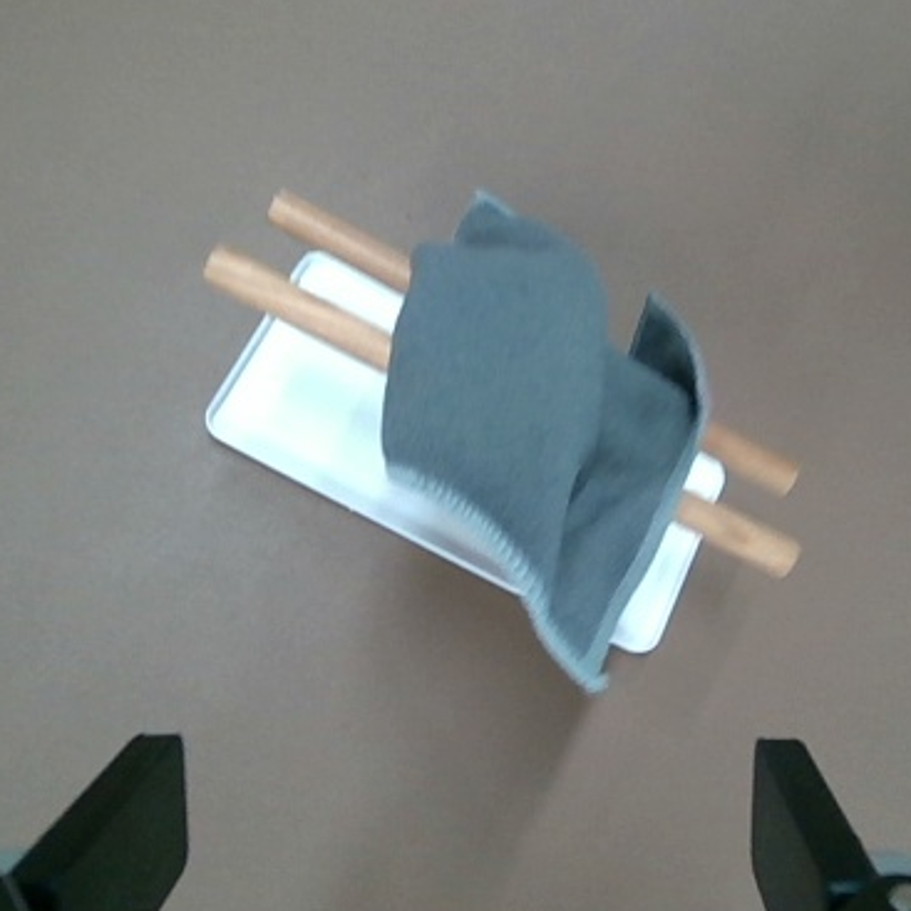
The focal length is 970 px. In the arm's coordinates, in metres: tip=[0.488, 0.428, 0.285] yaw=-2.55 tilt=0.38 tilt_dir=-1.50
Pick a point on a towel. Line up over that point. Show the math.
Towel: pixel (554, 438)
Spot straight below the gripper: (395, 677)
Gap right in the image ≈ 0.046 m
Gap up in the image ≈ 0.085 m
Image right, in the arm's axes = (cos(yaw), sin(yaw)) = (cos(-2.55), sin(-2.55)) = (-0.830, -0.558)
Image up, in the arm's axes = (-sin(yaw), cos(yaw)) = (0.558, -0.830)
Move = gap right × image right + gap up × image up = 0.046 × (-0.830, -0.558) + 0.085 × (0.558, -0.830) = (0.009, -0.096) m
New position = tip + move = (0.488, 0.428) + (0.009, -0.096) = (0.497, 0.332) m
Length of the move = √(0.009² + (-0.096)²) = 0.096 m
Lined up before the move (within 0.02 m)? 0.096 ≥ 0.02, so no
